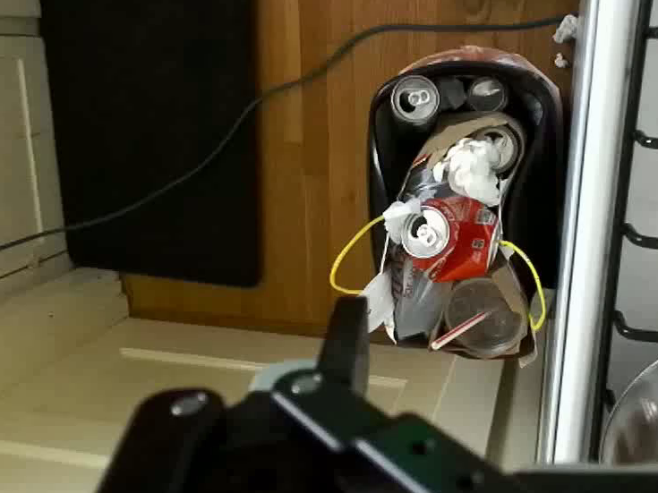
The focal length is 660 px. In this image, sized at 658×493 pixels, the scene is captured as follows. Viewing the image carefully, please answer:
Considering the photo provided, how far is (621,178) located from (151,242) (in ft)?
4.91

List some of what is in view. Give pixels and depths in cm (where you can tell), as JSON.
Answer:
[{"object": "cable", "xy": [235, 127]}, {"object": "black bin", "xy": [546, 192], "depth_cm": 73.9}, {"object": "red can", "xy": [466, 237], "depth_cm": 69.5}]

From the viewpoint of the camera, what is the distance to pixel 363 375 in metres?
0.14

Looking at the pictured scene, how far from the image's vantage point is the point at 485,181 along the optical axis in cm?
70.7

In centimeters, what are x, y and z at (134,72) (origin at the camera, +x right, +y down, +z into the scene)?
(-44.9, -41.0, 162.1)

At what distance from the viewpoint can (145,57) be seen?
5.248 ft

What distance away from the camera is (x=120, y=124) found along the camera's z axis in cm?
167.8

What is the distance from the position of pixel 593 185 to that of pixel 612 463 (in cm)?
17.1

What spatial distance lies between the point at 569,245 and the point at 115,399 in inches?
44.67

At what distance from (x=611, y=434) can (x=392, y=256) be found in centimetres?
38.7

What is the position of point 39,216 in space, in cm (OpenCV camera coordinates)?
(-69.4, -7.4, 170.9)

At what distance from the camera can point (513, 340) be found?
2.434 ft

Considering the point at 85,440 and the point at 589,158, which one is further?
the point at 85,440

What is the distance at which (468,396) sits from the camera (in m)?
1.08

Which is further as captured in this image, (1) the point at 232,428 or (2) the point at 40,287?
(2) the point at 40,287

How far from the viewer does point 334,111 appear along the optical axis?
1.49 meters

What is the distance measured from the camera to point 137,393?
139.6 centimetres

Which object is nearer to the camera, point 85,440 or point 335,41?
point 85,440
